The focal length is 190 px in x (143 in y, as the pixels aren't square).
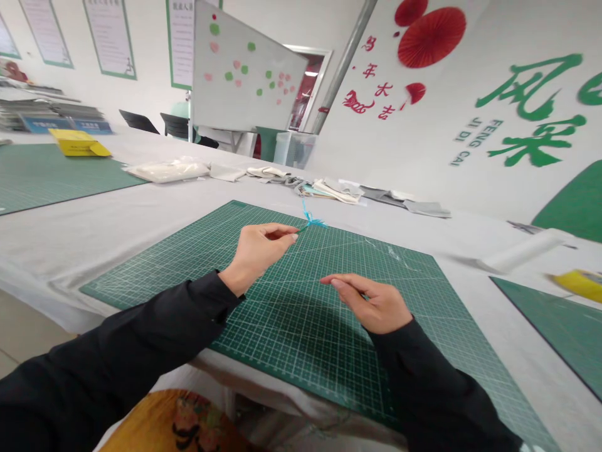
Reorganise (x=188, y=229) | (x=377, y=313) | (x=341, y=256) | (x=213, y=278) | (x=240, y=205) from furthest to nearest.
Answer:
(x=240, y=205)
(x=341, y=256)
(x=188, y=229)
(x=377, y=313)
(x=213, y=278)

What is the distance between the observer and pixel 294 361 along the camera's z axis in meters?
0.236

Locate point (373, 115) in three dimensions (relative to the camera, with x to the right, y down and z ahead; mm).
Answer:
(803, -1679, 2419)

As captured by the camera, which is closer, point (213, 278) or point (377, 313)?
point (213, 278)

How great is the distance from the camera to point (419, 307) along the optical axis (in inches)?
15.76

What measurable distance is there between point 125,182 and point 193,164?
0.248 metres

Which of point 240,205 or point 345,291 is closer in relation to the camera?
point 345,291

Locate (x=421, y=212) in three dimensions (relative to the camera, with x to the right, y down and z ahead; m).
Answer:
(0.527, -0.081, 0.986)

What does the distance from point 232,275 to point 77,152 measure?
97.5cm

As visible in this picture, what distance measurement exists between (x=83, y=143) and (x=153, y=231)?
72.8 cm

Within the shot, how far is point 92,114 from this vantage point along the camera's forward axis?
2.987ft

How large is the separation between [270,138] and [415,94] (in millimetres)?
1515

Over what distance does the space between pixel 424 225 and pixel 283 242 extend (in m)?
0.770

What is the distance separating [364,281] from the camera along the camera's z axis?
0.261m

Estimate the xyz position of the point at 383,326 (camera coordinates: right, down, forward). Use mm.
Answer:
(87, 144, 231)

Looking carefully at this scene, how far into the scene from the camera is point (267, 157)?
2.105 m

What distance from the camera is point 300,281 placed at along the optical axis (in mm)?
361

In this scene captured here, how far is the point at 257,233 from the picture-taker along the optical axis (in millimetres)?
254

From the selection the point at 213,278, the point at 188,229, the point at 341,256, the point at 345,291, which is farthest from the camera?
the point at 341,256

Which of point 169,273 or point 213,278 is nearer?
point 213,278

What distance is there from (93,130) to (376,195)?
1.668 metres

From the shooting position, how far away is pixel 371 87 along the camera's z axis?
7.105ft

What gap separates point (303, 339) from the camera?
0.266 metres
